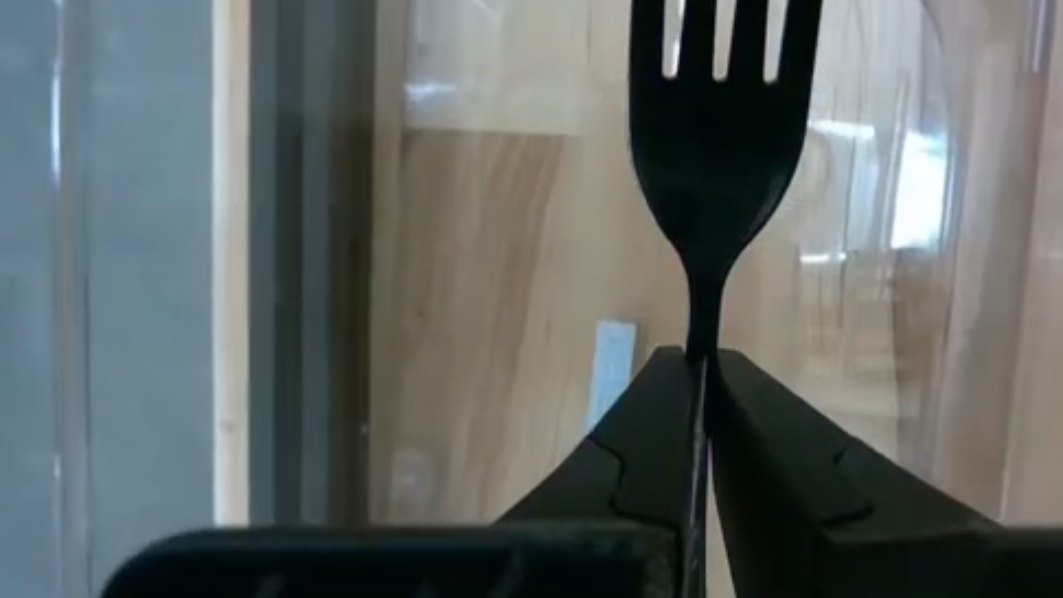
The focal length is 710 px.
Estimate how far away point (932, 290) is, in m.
0.16
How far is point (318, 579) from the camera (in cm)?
3.5
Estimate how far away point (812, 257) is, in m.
0.16
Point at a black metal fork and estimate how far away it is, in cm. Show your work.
Location: (713, 128)
Opposite edges: (630, 97), (806, 115)
Size in pixels = sqrt((806 - 630)**2 + (115 - 97)**2) = 177 px
True size ~ 2.3 cm
Distance = focal length * true size / size in pixels = 710 * 2.3 / 177 = 9.2 cm
